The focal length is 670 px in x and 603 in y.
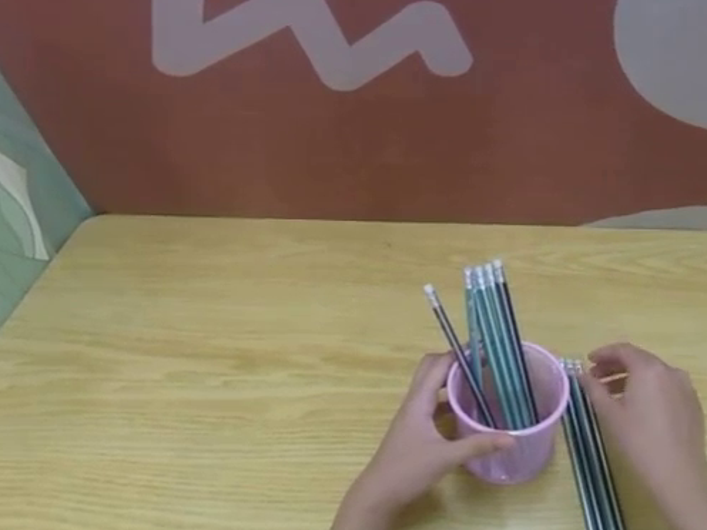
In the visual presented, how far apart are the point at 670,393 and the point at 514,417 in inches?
5.36

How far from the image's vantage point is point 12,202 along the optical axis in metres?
0.751

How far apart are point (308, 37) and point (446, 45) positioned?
12.5 centimetres

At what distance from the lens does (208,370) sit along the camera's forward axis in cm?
66.3

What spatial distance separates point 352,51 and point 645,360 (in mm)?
390

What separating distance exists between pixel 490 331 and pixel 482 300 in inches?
1.16

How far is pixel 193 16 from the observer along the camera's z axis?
61.9 centimetres

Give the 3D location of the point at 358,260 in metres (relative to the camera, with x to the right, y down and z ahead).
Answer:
(0.007, -0.006, 0.749)

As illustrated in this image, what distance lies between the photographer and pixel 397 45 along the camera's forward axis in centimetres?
59.8

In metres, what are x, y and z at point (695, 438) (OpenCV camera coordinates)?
(0.227, 0.130, 0.424)

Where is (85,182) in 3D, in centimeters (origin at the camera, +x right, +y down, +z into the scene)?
(-30.0, -10.8, 84.4)

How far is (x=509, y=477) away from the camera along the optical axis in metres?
0.545

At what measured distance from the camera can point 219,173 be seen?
0.779 metres

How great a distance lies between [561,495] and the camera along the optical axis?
53.0 centimetres

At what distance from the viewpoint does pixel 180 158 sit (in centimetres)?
77.9

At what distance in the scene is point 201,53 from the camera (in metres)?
0.644

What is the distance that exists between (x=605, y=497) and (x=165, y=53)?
1.871ft
